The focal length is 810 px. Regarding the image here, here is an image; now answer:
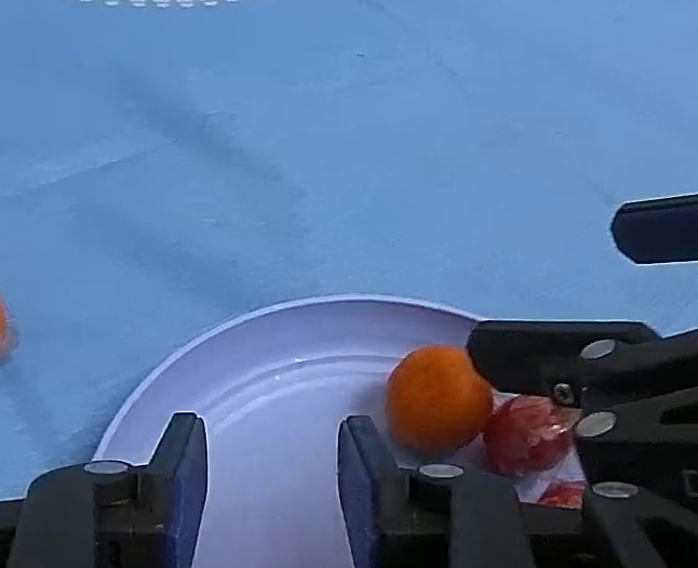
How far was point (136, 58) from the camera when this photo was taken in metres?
0.43

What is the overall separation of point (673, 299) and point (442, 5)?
0.931 ft

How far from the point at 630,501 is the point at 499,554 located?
23 mm

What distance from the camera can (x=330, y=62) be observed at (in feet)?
1.52

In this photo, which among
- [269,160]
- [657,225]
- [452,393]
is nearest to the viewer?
[657,225]

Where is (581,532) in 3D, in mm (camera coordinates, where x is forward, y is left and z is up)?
(94, -29, -31)

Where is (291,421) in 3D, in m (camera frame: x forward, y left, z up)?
(0.286, 0.020, -0.049)

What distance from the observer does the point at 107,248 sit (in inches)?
13.16

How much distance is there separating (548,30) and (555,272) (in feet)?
0.83

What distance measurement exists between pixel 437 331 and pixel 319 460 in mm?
70

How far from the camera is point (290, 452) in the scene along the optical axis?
27.8 cm

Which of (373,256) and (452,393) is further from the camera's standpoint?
(373,256)

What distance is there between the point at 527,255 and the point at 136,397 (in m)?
0.20

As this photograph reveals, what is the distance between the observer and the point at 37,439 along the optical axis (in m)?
0.27

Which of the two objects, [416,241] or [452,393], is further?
[416,241]

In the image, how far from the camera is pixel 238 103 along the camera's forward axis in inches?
16.44

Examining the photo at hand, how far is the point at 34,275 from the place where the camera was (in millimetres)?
317

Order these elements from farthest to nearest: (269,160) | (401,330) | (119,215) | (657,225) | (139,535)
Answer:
(269,160) → (119,215) → (401,330) → (657,225) → (139,535)

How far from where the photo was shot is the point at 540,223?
1.301ft

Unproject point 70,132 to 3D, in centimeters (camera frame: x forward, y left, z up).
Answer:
(37.9, 13.8, 7.5)

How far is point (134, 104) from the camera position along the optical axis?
40.4cm

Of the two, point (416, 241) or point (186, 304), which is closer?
point (186, 304)

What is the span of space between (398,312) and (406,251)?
0.06m
